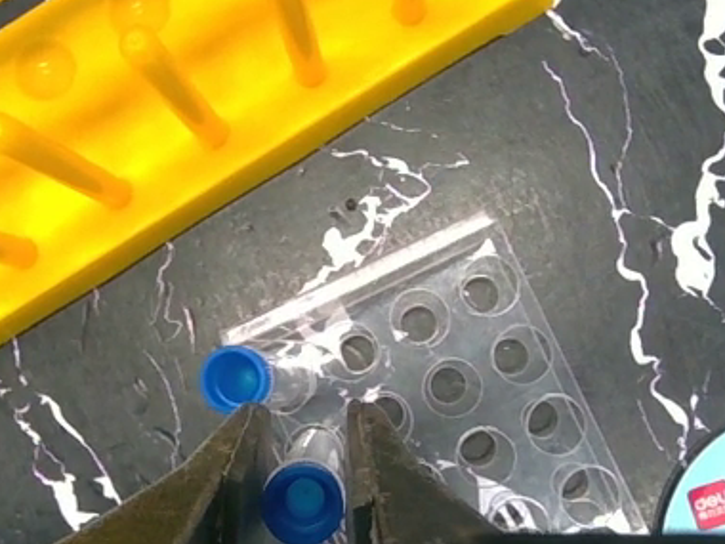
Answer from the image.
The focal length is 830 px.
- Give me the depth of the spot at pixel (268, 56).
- 23.4 centimeters
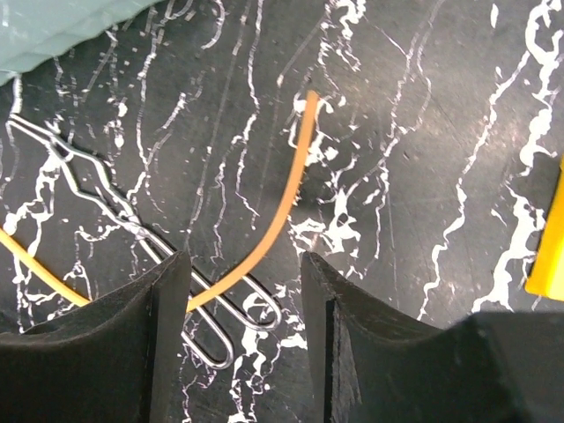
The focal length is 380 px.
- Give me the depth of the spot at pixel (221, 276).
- 26.7 centimeters
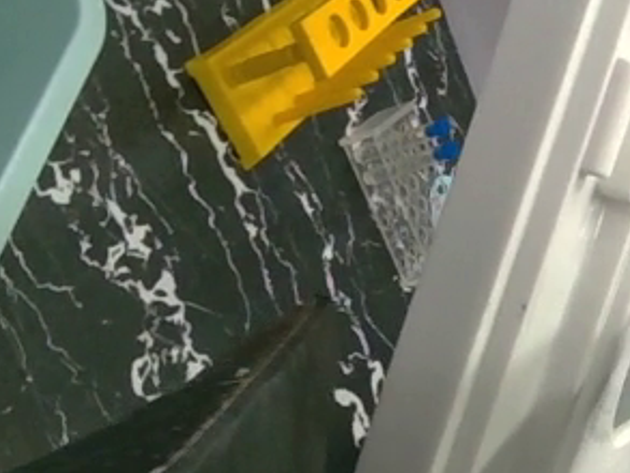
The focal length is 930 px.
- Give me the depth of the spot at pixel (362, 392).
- 69.4 centimeters
